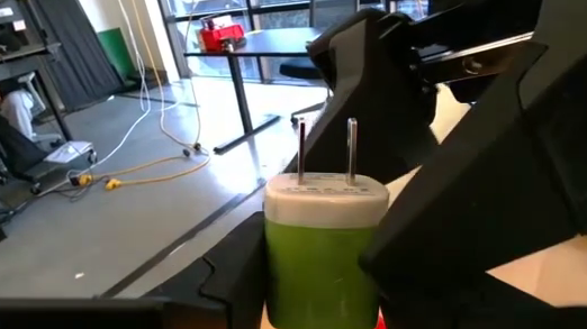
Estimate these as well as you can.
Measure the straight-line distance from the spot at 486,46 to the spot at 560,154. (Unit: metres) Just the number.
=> 0.07
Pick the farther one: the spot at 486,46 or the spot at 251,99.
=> spot at 251,99
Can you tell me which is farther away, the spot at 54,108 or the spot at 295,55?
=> spot at 54,108
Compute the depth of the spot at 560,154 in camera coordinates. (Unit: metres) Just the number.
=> 0.06
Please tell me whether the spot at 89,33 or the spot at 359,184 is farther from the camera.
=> spot at 89,33
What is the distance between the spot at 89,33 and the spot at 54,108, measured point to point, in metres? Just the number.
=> 1.77
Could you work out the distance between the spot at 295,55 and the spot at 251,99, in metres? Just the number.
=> 1.94
